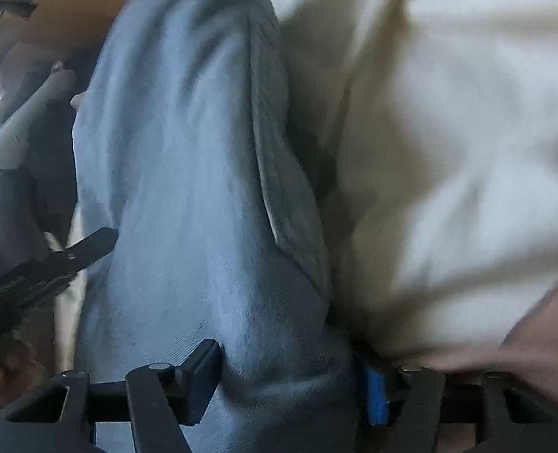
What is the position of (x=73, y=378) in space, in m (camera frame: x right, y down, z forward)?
(-0.049, 0.035, 0.078)

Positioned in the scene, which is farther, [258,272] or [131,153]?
[131,153]

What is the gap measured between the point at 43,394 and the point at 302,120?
0.169 metres

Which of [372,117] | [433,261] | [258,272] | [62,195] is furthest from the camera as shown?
[62,195]

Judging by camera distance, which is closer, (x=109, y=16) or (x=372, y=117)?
(x=372, y=117)

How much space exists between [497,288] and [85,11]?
84.1 centimetres

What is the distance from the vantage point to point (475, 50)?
5.07 inches

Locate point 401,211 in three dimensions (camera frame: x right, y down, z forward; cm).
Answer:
(4.8, -0.6, 14.7)

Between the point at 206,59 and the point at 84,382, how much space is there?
0.119 metres

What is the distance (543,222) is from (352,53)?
0.118 m

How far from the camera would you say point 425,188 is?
14.2 cm

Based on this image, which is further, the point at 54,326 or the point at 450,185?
the point at 54,326

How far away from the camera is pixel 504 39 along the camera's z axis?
0.117 m

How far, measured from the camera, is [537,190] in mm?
103

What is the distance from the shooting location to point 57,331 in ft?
2.388

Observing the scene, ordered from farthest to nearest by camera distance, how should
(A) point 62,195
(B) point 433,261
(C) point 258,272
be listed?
1. (A) point 62,195
2. (B) point 433,261
3. (C) point 258,272

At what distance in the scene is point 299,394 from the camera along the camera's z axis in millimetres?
110

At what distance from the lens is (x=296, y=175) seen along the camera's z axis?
5.06 inches

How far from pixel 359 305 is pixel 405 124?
7.7 centimetres

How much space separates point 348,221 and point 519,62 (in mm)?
98

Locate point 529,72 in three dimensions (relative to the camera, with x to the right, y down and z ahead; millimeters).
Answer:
(88, -57, 111)

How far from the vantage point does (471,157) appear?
0.129 m

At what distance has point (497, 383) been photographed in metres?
0.076
